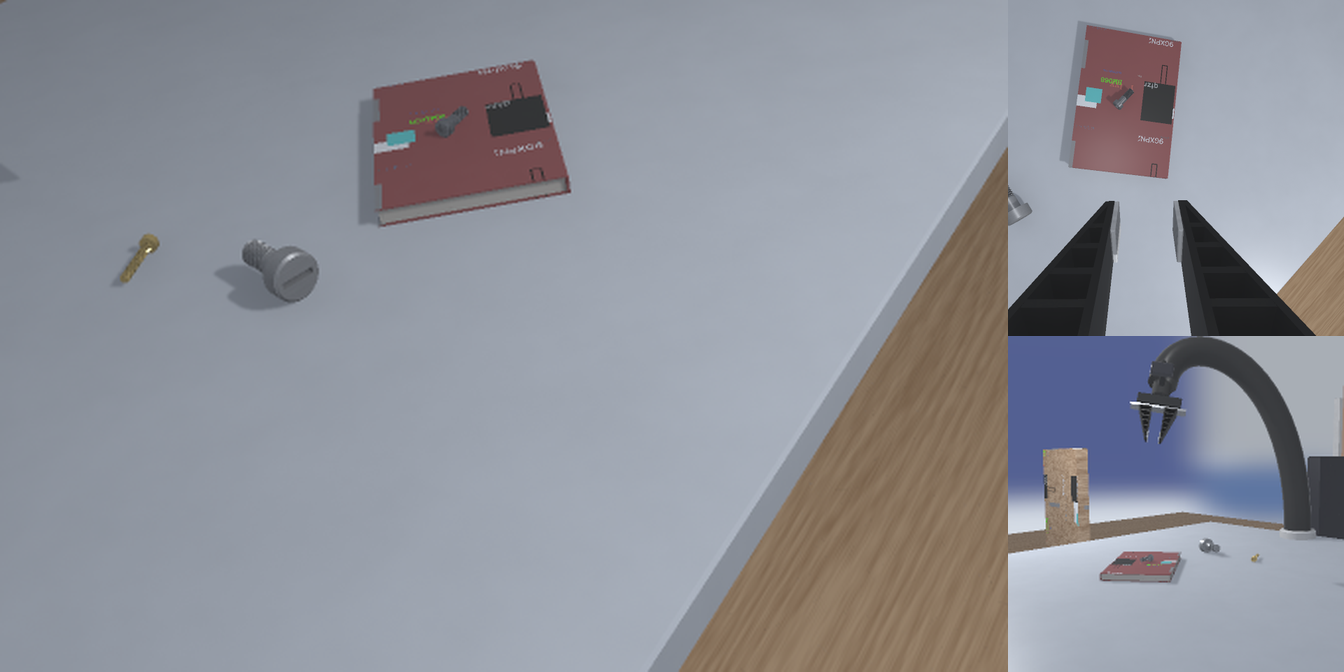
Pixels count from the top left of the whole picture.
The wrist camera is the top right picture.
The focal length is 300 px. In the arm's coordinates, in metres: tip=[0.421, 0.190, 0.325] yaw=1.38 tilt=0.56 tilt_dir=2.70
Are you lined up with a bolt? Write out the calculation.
Bolt: at (1010, 204)
Going straight down, the gripper lands at: (1116, 199)
Offset right in the picture ≈ -0.117 m
Offset up in the picture ≈ -0.003 m
Picture right, in the arm's axes = (cos(yaw), sin(yaw)) = (cos(1.38), sin(1.38)) = (0.190, 0.982)
Picture up, in the arm's axes = (-sin(yaw), cos(yaw)) = (-0.982, 0.190)
Move = offset right × picture right + offset up × picture up = -0.117 × (0.190, 0.982) + (-0.003) × (-0.982, 0.190) = (-0.019, -0.115) m
Target = tip + move = (0.421, 0.190) + (-0.019, -0.115) = (0.402, 0.075) m
Distance to move = √((-0.019)² + (-0.115)²) = 0.117 m
Lined up (within 0.02 m)? 0.117 ≥ 0.02, so no
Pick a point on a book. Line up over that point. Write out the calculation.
Book: at (1140, 116)
Going straight down, the gripper lands at: (1116, 199)
Offset right in the picture ≈ 0.030 m
Offset up in the picture ≈ 0.101 m
Picture right, in the arm's axes = (cos(yaw), sin(yaw)) = (cos(1.38), sin(1.38)) = (0.190, 0.982)
Picture up, in the arm's axes = (-sin(yaw), cos(yaw)) = (-0.982, 0.190)
Move = offset right × picture right + offset up × picture up = 0.030 × (0.190, 0.982) + 0.101 × (-0.982, 0.190) = (-0.093, 0.049) m
Target = tip + move = (0.421, 0.190) + (-0.093, 0.049) = (0.328, 0.239) m
Distance to move = √((-0.093)² + 0.049²) = 0.105 m
Lined up before moving (within 0.02 m)? 0.105 ≥ 0.02, so no
